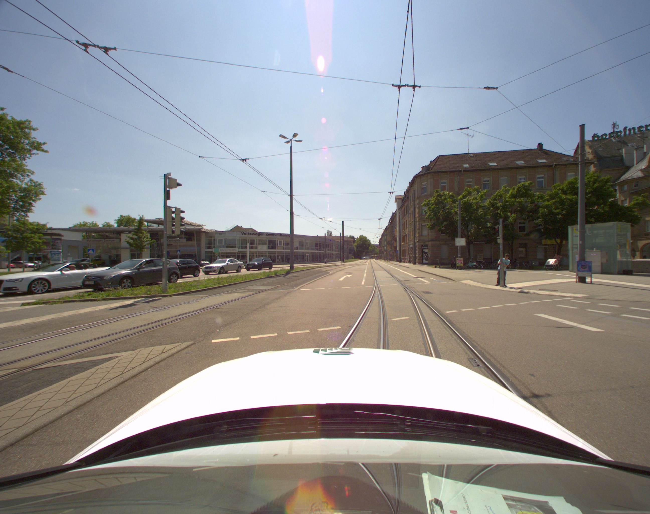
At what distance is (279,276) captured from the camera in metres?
19.8

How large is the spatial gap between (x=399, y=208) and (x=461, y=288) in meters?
57.4

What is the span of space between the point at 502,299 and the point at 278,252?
170 ft

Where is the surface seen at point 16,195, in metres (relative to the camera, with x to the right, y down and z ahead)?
(-31.70, -6.05, 24.66)

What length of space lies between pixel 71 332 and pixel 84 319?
55.2 inches

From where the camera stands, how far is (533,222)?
38189mm

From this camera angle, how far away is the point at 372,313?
6.72 meters

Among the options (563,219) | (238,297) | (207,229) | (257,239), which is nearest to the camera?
(238,297)

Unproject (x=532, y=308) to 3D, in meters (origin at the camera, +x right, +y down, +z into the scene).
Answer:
(6.23, 1.59, 7.49)

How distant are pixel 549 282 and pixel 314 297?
15.0 m

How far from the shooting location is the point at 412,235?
161 feet

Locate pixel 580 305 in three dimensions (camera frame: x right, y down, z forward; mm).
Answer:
(8315, 1633, 8059)

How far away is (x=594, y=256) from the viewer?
19.7 meters

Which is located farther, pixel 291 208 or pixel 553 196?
pixel 553 196

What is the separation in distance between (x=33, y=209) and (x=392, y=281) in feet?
125

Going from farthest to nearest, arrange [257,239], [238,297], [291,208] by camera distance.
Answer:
[257,239] > [291,208] > [238,297]

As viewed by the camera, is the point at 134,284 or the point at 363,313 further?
the point at 134,284

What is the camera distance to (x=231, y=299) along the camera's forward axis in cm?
898

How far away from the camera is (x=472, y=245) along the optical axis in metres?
39.8

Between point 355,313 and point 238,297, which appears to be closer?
point 355,313

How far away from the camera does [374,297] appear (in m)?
9.60

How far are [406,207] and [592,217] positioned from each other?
103 ft

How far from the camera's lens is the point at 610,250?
19662mm
